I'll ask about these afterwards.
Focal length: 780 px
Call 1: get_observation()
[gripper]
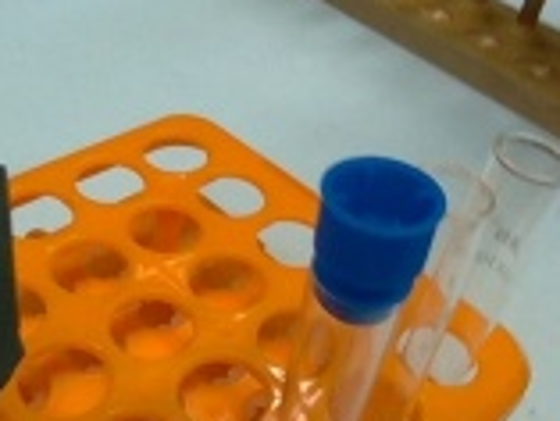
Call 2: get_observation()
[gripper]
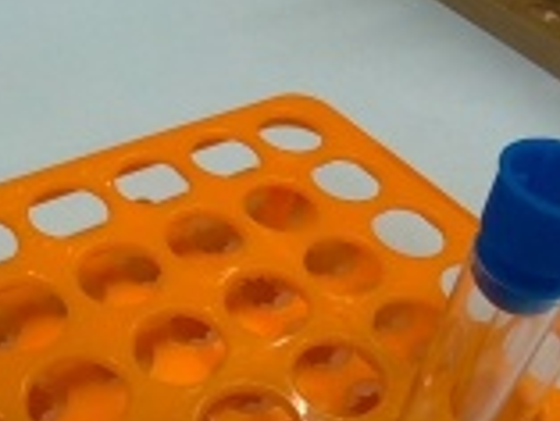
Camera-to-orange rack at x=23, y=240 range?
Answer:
Approximately 166 mm.
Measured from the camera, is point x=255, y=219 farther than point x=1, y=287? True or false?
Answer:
True.
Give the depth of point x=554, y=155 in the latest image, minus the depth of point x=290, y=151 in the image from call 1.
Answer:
-207 mm.
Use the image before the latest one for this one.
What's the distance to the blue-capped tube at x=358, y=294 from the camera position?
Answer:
Approximately 104 mm.
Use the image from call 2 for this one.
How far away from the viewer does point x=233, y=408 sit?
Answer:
Approximately 151 mm.
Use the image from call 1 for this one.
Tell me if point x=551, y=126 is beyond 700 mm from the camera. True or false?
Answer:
False.
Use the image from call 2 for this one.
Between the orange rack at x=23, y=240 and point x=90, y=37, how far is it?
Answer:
Approximately 178 mm.
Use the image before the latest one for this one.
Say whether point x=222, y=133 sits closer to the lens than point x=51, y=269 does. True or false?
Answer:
False.
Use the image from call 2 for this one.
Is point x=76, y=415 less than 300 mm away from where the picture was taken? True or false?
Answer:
True.
